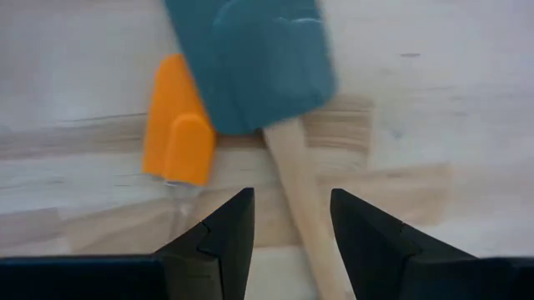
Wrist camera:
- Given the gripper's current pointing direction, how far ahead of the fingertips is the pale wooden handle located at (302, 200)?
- Roughly 3.5 cm.
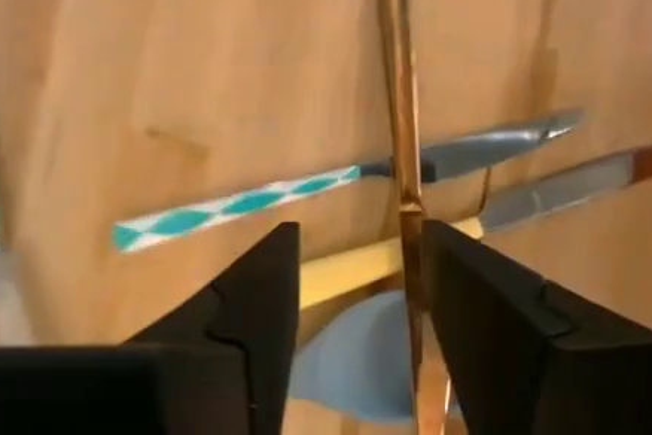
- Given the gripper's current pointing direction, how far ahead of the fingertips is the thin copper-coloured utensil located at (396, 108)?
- Roughly 12.9 cm.
